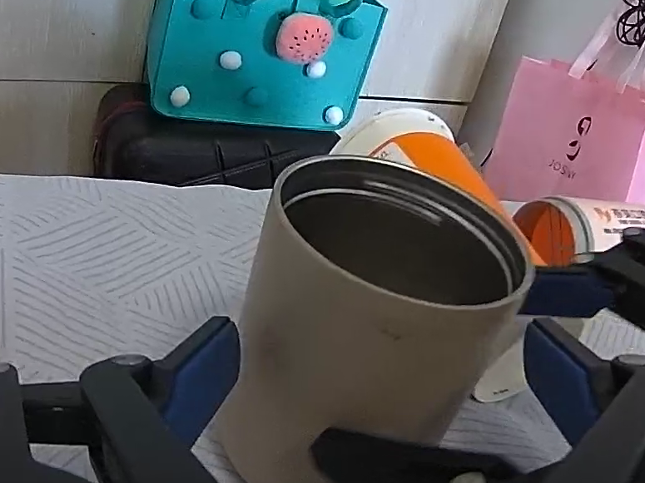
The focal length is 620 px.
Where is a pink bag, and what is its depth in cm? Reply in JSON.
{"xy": [582, 133], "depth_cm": 96.9}
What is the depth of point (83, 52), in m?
0.814
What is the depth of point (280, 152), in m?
0.819
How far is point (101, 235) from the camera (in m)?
0.275
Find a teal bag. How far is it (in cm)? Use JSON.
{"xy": [250, 39], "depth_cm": 74.1}
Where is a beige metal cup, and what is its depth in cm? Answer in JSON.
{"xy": [407, 332], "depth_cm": 13.8}
